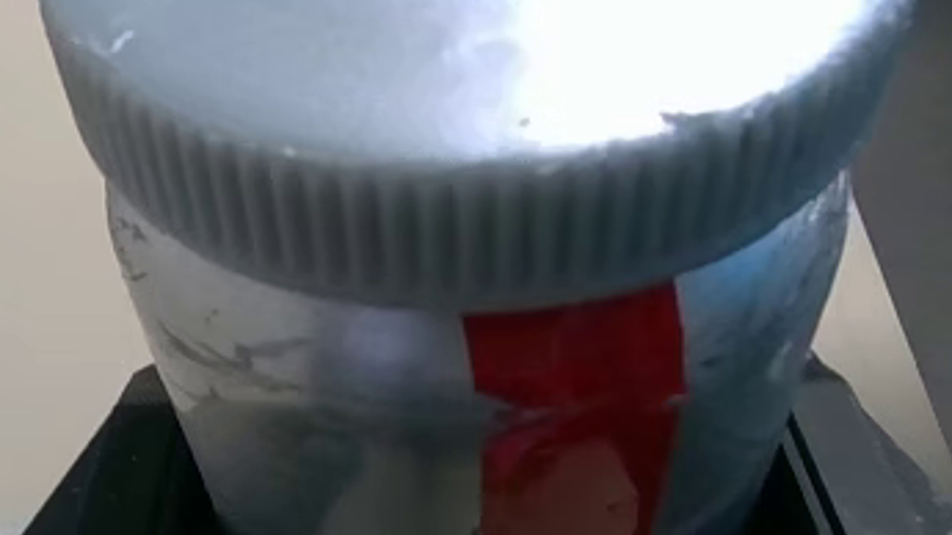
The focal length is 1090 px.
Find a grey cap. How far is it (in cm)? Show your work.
Pixel: (517, 26)
Opposite edges: (45, 12), (909, 12)
Size in pixels = 909 − 45 = 864 px
Actual size ≈ 5.5 cm
Depth = focal length × actual size / size in pixels = 1090 × 5.5 / 864 = 6.9 cm
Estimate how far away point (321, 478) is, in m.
0.083
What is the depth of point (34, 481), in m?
0.307
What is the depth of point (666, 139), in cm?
6.0
